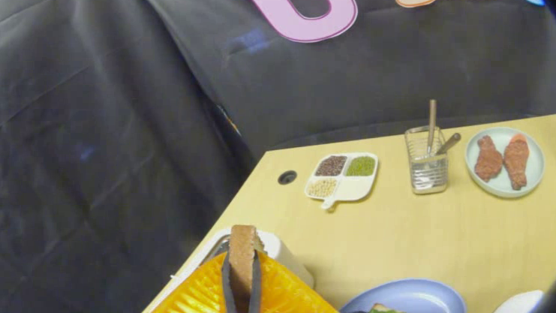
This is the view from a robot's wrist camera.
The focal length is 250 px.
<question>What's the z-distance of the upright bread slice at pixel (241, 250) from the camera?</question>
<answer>12.6 centimetres</answer>
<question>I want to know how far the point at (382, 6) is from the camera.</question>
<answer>47.8 centimetres</answer>
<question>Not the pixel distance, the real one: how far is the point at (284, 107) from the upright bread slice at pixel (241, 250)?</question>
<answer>73.9 centimetres</answer>
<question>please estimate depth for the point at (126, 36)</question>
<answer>67.3 centimetres</answer>
